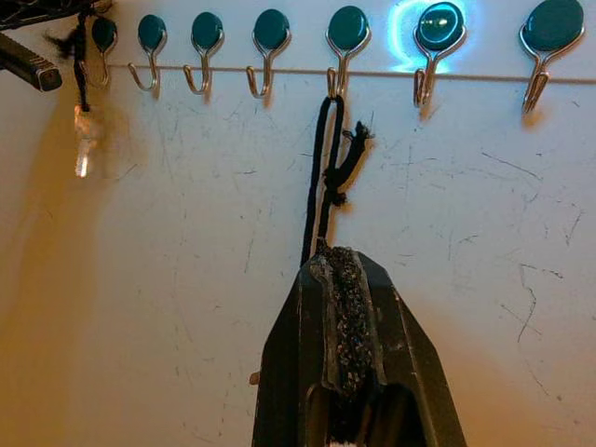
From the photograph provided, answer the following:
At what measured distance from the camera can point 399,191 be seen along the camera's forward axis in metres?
0.149

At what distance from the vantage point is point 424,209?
0.145 meters

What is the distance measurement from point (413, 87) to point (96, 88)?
18.9 centimetres

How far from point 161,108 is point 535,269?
7.62 inches

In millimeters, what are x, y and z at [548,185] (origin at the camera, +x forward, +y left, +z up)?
(127, -82, 8)

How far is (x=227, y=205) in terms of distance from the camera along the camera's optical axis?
191mm

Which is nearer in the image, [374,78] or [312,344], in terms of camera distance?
[312,344]

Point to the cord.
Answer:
(331,177)

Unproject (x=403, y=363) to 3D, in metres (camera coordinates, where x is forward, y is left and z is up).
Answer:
(0.068, -0.018, -0.028)

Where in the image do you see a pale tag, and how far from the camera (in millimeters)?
(84, 148), 234 millimeters

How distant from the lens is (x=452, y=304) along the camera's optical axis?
14.0 centimetres

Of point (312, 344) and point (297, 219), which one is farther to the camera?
point (297, 219)

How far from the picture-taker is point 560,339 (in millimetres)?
125

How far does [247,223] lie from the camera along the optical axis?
0.186m

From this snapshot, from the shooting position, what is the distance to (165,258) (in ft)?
0.698

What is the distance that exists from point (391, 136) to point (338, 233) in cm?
4.5

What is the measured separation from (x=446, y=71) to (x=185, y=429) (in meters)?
0.227

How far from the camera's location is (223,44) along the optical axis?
18.4cm

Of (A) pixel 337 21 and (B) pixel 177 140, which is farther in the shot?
(B) pixel 177 140
